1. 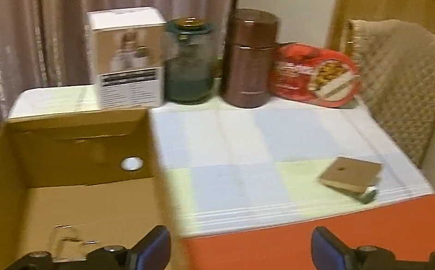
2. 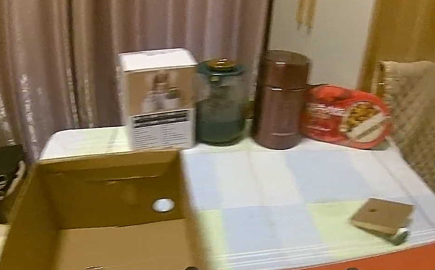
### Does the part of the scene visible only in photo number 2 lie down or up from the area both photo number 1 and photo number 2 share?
up

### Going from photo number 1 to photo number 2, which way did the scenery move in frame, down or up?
down

